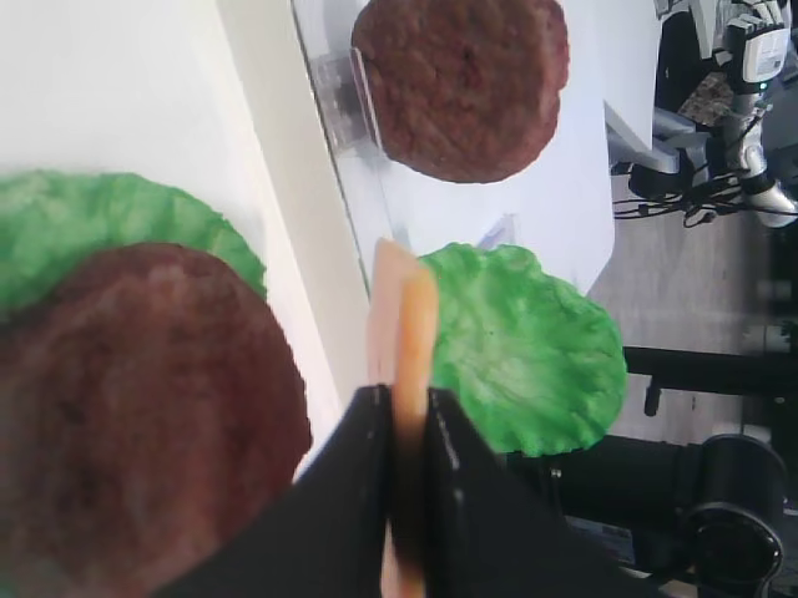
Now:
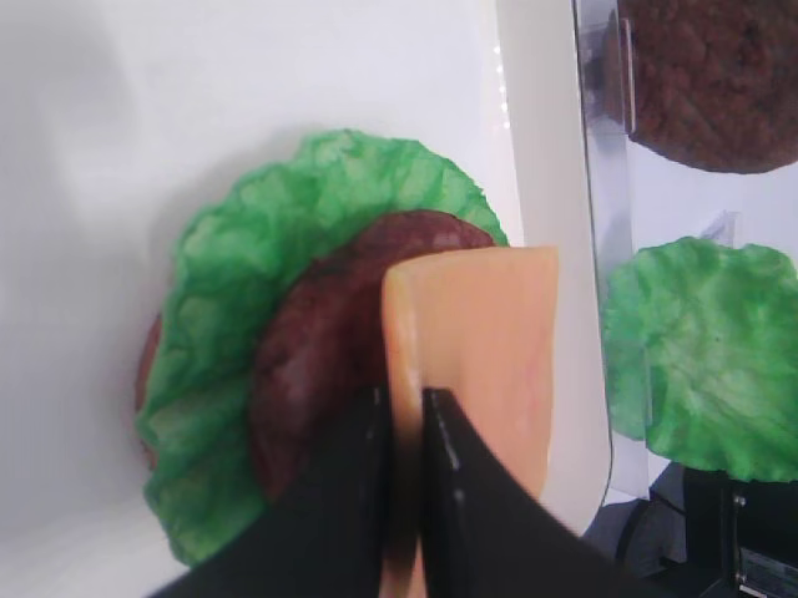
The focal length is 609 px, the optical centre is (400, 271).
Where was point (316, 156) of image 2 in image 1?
[5, 201]
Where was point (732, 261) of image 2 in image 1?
[491, 261]
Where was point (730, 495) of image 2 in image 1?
[547, 469]
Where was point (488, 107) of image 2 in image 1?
[235, 136]
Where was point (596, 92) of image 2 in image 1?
[352, 116]
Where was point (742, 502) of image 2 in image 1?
[558, 474]
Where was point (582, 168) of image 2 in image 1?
[336, 189]
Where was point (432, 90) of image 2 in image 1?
[164, 122]
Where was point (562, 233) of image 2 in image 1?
[330, 251]
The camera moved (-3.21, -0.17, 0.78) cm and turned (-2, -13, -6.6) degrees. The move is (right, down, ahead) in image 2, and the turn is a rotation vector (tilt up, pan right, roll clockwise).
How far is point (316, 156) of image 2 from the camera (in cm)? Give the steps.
In image 1: (5, 201)
Lens distortion: small
Without the rotation = (5, 201) rotated by (2, 13, 6.6) degrees = (187, 155)
Disparity in x = 187 − 316 = -129 px
Pixels from centre = 187 − 400 = -213 px
Depth = (focal length × move right − pixels from centre × move ahead) / disparity = (609 × (-3.21) − (-213) × 0.78) / (-129) = (-1954.89 − (-166.14)) / (-129) = -1788.75 / (-129) = 13.9 cm
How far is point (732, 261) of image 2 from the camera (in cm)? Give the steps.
In image 1: (491, 261)
Lens distortion: small
Without the rotation = (491, 261) rotated by (2, 13, 6.6) degrees = (642, 258)
Disparity in x = 642 − 732 = -90 px
Pixels from centre = 642 − 400 = 242 px
Depth = (focal length × move right − pixels from centre × move ahead) / disparity = (609 × (-3.21) − 242 × 0.78) / (-90) = (-1954.89 − 188.76) / (-90) = -2143.65 / (-90) = 23.8 cm
